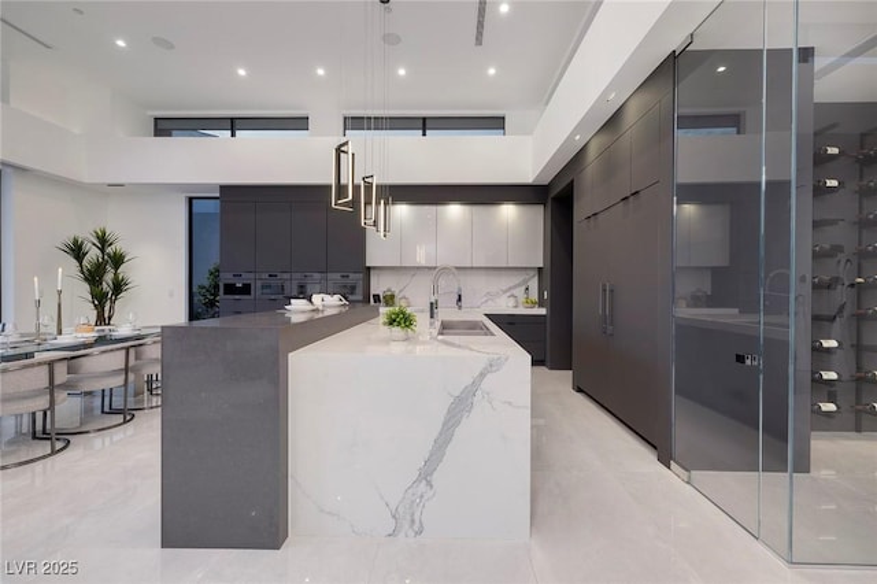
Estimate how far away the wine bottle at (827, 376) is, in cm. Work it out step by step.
Edges: (812, 376), (839, 376)
Actual size: about 17.3 cm
Size in the image = 839 - 812 = 27 px
Focal length: about 380 px
Depth = focal length * actual size / size in the image = 380 * 17.3 / 27 = 243.5 cm
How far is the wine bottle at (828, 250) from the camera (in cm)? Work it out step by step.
Edges: (812, 250), (844, 250)
Actual size: about 21.1 cm
Size in the image = 844 - 812 = 32 px
Depth = focal length * actual size / size in the image = 380 * 21.1 / 32 = 250.6 cm
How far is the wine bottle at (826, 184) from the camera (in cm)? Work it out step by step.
Edges: (813, 185), (843, 185)
Actual size: about 19.9 cm
Size in the image = 843 - 813 = 30 px
Depth = focal length * actual size / size in the image = 380 * 19.9 / 30 = 252.1 cm
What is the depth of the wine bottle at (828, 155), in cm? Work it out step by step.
Edges: (813, 159), (844, 151)
Actual size: about 20.7 cm
Size in the image = sqrt((844 - 813)^2 + (159 - 151)^2) = 32 px
Depth = focal length * actual size / size in the image = 380 * 20.7 / 32 = 245.8 cm
